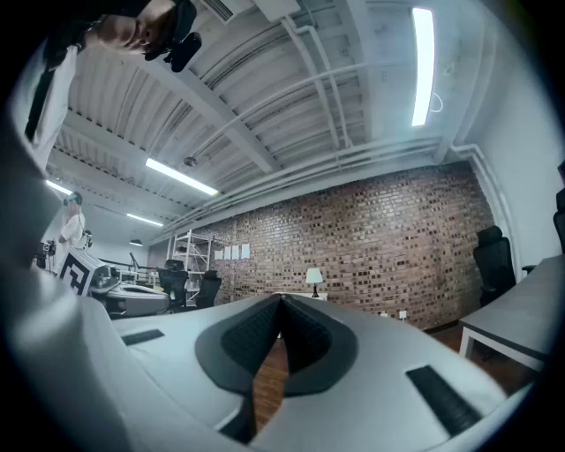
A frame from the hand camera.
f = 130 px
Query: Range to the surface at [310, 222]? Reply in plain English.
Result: The surface at [310, 222] appears at a camera distance of 2.02 meters.
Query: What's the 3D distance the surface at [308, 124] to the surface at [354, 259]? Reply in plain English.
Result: A straight line from the surface at [308, 124] to the surface at [354, 259] would be 1.88 meters long.
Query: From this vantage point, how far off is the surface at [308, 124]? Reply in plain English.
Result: The z-distance from the camera to the surface at [308, 124] is 1.49 meters.
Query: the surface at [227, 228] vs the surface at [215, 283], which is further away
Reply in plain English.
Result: Seen from the camera, of the surface at [227, 228] and the surface at [215, 283] the further one is the surface at [227, 228].
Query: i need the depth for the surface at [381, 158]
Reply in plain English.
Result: The depth of the surface at [381, 158] is 1.51 meters.
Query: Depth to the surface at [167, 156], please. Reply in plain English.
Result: Looking through the camera, the surface at [167, 156] is about 1.71 meters away.
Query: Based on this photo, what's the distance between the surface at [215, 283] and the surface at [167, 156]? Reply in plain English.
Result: From the surface at [215, 283] to the surface at [167, 156] it is 2.33 meters.
